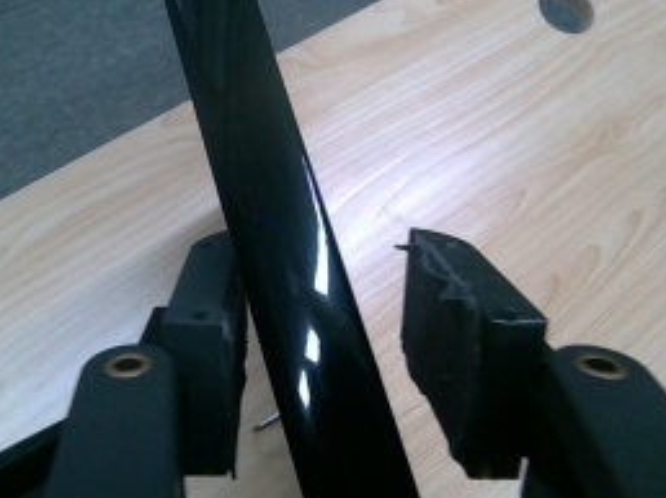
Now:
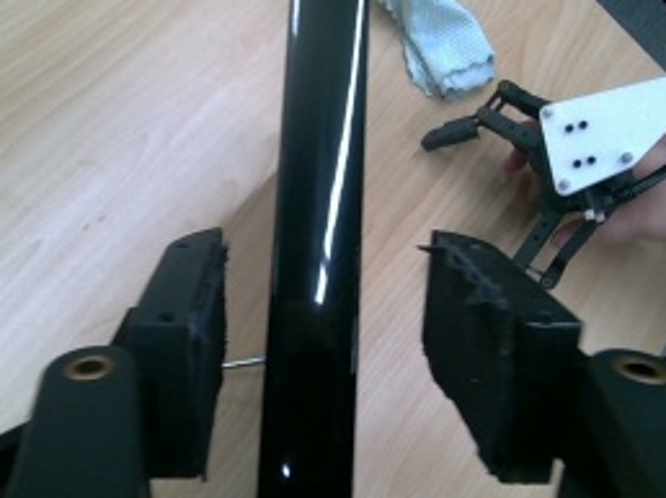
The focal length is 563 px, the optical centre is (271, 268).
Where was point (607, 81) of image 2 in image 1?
out of view
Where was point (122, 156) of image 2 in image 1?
[502, 205]
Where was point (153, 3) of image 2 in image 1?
[538, 79]
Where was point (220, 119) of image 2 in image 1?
[589, 189]
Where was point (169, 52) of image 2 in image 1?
[548, 123]
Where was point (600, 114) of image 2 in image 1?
out of view
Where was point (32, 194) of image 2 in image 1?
[425, 223]
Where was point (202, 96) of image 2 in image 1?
[575, 166]
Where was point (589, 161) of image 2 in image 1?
out of view
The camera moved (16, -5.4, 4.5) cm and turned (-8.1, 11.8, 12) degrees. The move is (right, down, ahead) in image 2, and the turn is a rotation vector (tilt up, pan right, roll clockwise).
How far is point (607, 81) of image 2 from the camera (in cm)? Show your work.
Same point in image 1: out of view, so can't triangulate
Estimated depth ≈ 49.5 cm
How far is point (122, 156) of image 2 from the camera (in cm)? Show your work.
Same point in image 1: (502, 205)
Lens distortion: small
Corrected for the turn = (502, 205) rotated by (8.1, -11.8, -12) degrees = (356, 95)
Disparity in x = 356 - 122 = 234 px
Pixels from centre = 356 - 271 = 85 px
Depth = (focal length · move right - pixels from centre · move ahead) / disparity = (563 · 16 - 85 · 4.5) / 234 = (9008 - 382.5) / 234 = 8625.5 / 234 = 36.9 cm
